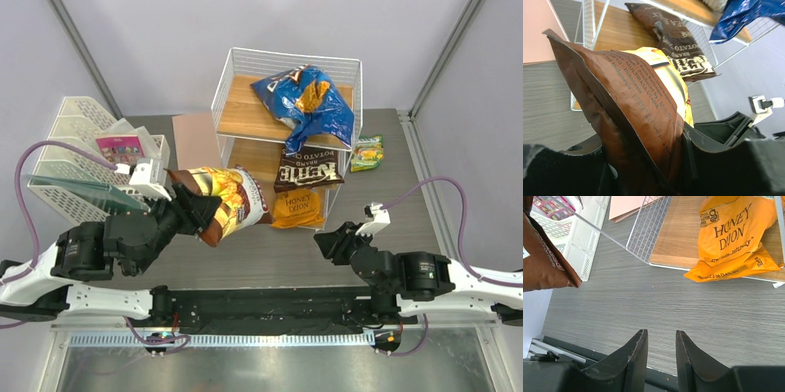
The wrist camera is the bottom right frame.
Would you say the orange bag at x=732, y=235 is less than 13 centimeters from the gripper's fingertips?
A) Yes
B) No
B
